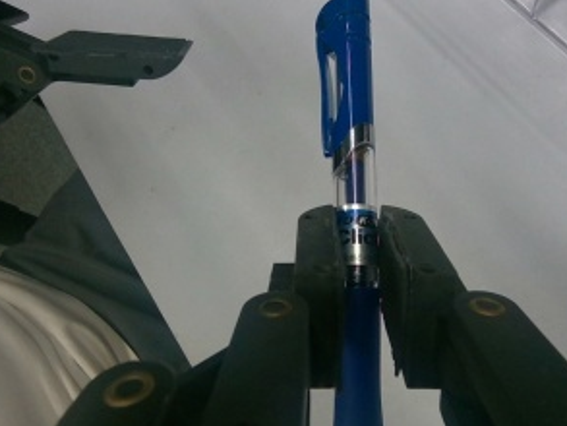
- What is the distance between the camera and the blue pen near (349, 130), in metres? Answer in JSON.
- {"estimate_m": 0.092}
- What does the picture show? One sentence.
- A dark gripper holds a blue pen with a clear section above a pale surface, with another dark jaw at the upper left.
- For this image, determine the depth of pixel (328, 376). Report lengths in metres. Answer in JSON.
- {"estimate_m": 0.074}
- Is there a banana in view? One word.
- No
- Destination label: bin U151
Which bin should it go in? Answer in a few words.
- Bin U151
